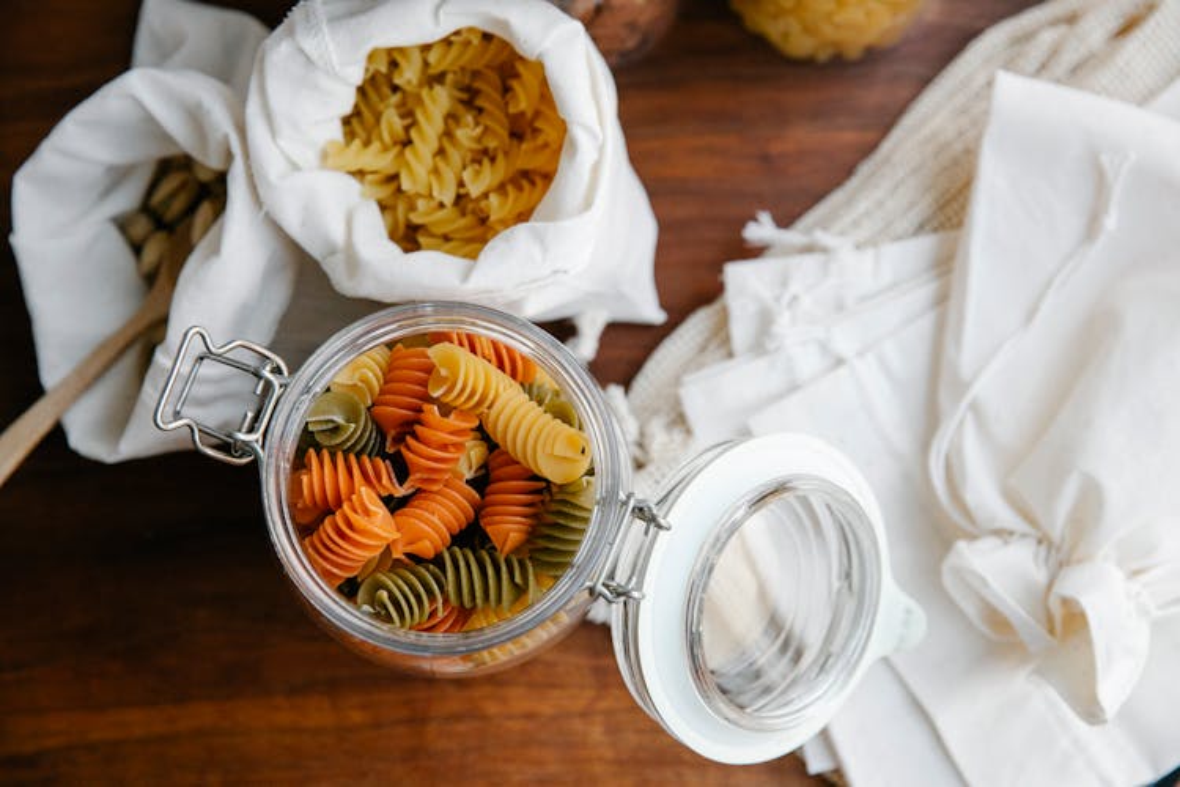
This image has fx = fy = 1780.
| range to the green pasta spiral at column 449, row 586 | 19.1 in |
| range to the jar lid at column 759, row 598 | 21.7 in |
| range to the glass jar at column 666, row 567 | 19.7 in |
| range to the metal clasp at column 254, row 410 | 19.7 in |
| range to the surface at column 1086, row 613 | 21.4 in |
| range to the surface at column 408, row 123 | 21.4 in |
